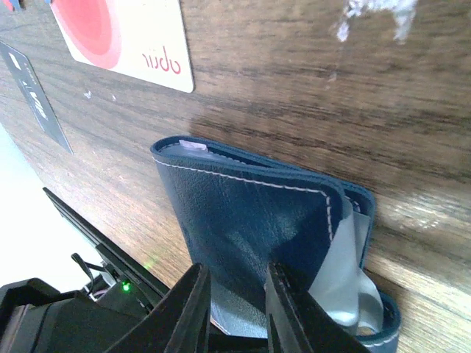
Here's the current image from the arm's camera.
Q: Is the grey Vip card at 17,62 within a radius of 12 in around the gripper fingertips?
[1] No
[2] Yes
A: [2] Yes
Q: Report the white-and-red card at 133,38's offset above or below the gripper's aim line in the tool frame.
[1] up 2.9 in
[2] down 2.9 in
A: [1] up 2.9 in
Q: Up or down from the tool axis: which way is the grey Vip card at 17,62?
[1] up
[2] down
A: [1] up
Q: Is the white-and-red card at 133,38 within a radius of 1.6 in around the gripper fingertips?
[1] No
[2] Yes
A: [1] No
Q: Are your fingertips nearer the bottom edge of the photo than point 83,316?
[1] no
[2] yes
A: [1] no
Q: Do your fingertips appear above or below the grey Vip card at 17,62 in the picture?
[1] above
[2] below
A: [2] below
